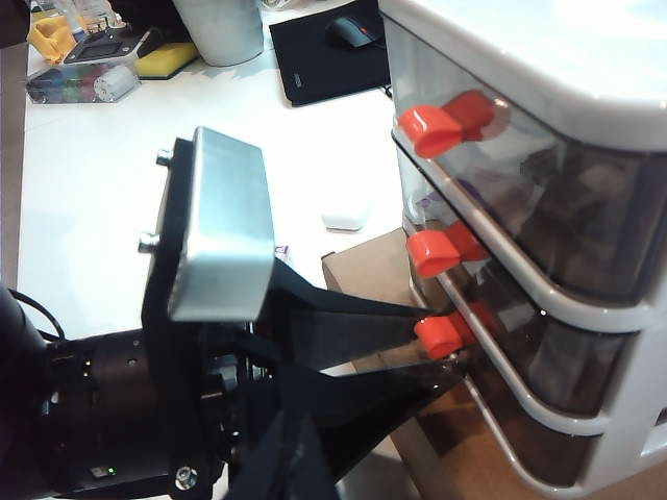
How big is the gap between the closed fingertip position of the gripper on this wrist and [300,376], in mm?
75

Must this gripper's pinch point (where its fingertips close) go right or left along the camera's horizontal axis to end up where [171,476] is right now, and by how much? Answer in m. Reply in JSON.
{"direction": "left", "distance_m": 0.042}

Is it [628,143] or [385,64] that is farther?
[385,64]

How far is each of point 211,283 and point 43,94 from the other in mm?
963

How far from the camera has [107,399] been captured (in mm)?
161

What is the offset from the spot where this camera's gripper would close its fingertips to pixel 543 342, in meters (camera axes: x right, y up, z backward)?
(0.066, 0.011, -0.038)

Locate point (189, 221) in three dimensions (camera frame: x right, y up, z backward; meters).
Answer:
(-0.036, 0.007, -0.115)

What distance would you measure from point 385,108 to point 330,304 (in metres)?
0.496

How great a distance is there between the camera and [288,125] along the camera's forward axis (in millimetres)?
655

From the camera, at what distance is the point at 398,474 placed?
28.3 cm

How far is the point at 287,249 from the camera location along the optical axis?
0.416 metres

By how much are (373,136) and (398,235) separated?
12.49 inches

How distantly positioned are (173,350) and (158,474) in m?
0.064

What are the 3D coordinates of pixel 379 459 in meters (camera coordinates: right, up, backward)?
(0.025, -0.129, -0.291)

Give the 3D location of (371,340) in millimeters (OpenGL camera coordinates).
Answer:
(14, -41, -212)

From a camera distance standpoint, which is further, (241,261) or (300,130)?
(300,130)

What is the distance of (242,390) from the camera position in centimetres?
15.8

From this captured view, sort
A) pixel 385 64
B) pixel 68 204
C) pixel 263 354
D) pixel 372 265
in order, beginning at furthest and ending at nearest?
pixel 385 64 → pixel 68 204 → pixel 372 265 → pixel 263 354

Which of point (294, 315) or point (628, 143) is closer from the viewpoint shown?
point (628, 143)

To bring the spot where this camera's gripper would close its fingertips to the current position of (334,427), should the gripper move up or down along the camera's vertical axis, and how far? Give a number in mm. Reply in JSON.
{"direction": "down", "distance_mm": 34}

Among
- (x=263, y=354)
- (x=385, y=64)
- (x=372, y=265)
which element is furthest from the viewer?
(x=385, y=64)

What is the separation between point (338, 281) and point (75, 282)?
0.322 meters

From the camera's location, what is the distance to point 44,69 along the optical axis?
0.919m

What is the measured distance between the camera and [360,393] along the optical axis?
178mm

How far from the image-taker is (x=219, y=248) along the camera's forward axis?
11.4 centimetres

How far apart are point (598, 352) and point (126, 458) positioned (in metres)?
0.149

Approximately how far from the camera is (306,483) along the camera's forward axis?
77 mm
